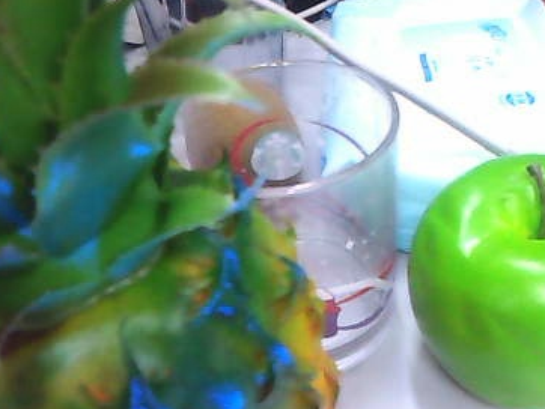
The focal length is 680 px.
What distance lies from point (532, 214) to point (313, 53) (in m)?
0.205

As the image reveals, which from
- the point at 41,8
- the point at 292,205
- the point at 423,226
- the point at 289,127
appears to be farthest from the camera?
the point at 289,127

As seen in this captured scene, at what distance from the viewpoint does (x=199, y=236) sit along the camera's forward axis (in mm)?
127

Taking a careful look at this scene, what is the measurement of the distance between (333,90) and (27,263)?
0.158 meters

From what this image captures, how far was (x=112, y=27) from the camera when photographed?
0.098 meters

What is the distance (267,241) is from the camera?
0.146 m

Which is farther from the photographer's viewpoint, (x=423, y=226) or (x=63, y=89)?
(x=423, y=226)

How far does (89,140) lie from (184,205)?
27mm

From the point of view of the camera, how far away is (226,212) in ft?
0.389

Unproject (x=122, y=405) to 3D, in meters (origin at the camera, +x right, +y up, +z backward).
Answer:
(-0.025, -0.033, -0.119)

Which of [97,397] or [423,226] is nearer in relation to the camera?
[97,397]

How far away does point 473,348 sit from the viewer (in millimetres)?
199

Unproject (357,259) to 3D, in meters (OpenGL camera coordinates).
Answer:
(0.027, -0.018, -0.219)

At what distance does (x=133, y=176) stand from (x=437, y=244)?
118 mm

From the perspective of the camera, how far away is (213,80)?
0.092m

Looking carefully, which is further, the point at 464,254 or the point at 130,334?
the point at 464,254

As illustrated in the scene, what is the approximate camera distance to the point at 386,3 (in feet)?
1.235

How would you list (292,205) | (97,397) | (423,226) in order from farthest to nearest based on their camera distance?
(423,226)
(292,205)
(97,397)

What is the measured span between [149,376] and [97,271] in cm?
2.0

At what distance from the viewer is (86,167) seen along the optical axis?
0.345 feet

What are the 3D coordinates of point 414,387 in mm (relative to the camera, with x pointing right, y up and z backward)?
(50, -64, -240)

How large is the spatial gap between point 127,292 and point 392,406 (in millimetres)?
141

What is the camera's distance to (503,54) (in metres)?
0.320
